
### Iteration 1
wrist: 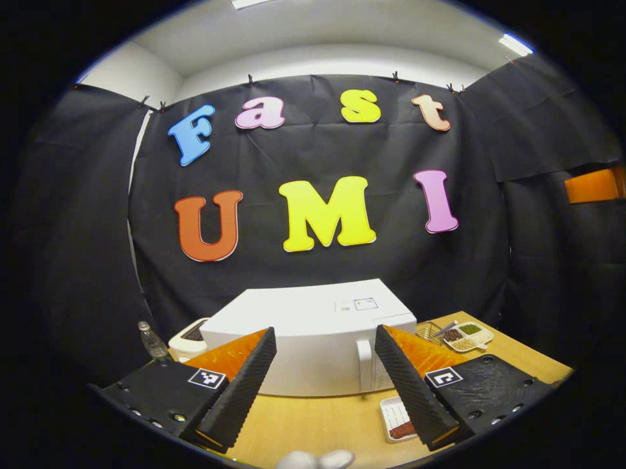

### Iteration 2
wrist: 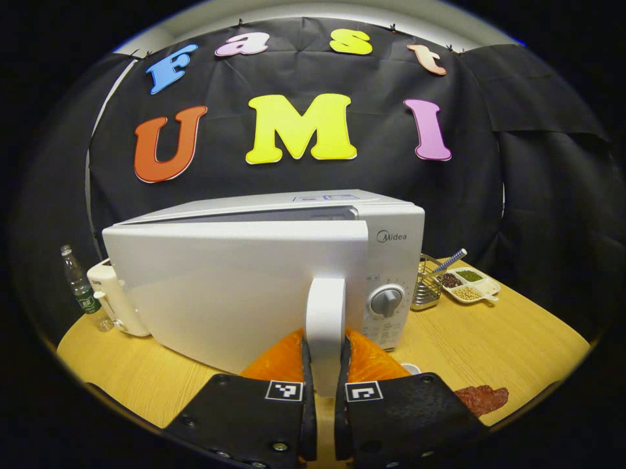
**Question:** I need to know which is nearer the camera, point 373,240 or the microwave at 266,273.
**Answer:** microwave at 266,273

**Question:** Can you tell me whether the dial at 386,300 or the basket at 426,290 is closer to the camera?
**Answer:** dial

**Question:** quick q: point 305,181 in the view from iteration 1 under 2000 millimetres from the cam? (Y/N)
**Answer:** Y

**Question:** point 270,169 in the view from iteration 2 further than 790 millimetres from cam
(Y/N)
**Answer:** N

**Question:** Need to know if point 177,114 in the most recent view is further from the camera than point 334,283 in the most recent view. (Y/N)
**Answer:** Y

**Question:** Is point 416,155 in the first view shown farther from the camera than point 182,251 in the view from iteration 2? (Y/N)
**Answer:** Y

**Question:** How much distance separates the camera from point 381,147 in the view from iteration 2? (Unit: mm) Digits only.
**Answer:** 616

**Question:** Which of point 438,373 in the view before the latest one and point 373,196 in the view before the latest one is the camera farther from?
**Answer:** point 373,196 in the view before the latest one

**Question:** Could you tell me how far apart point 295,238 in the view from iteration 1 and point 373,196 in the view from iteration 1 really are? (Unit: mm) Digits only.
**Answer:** 348

